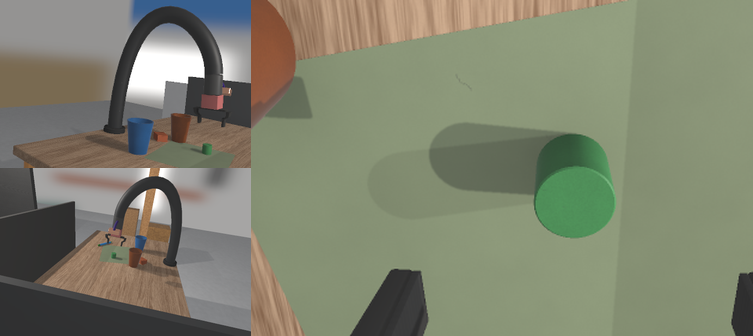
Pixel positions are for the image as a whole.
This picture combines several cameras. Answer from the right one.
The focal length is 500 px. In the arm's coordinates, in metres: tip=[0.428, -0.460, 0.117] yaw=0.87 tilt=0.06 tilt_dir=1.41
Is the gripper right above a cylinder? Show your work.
Cylinder: at (574, 186)
Going straight down, the gripper lands at: (571, 171)
Error right in the picture: about 0.002 m
Error up in the picture: about -0.007 m
Picture right, in the arm's axes = (cos(yaw), sin(yaw)) = (cos(0.87), sin(0.87)) = (0.645, 0.764)
Picture up, in the arm's axes = (-sin(yaw), cos(yaw)) = (-0.764, 0.645)
Move = error right * picture right + error up * picture up = 0.002 * (0.645, 0.764) + (-0.007) * (-0.764, 0.645) = (0.007, -0.003) m
Goal = tip + move = (0.428, -0.460) + (0.007, -0.003) = (0.435, -0.463) m
Distance to move = sqrt(0.007^2 + (-0.003)^2) = 0.008 m
Lined up (within 0.02 m)? 0.008 < 0.02, so yes
